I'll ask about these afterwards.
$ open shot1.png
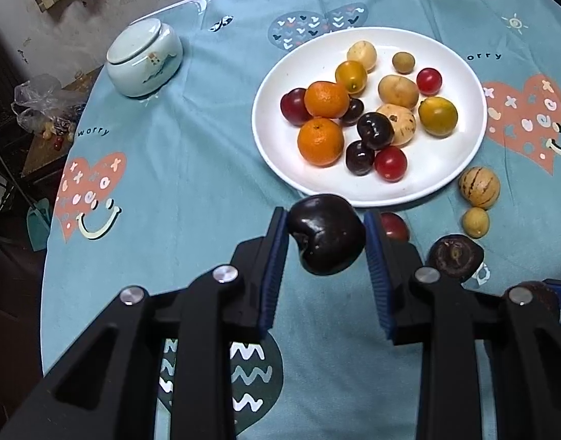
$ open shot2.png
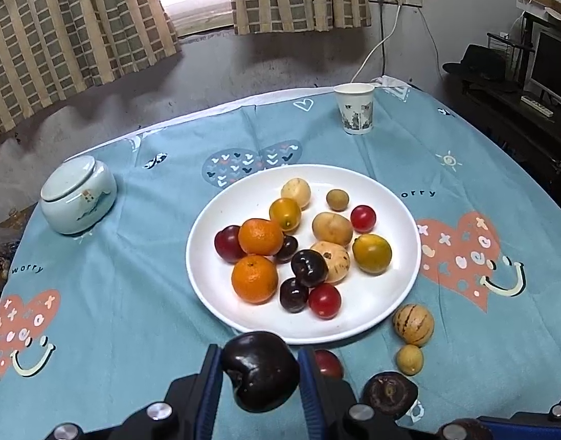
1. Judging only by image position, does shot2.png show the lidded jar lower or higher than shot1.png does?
Lower
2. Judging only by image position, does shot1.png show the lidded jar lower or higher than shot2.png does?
Higher
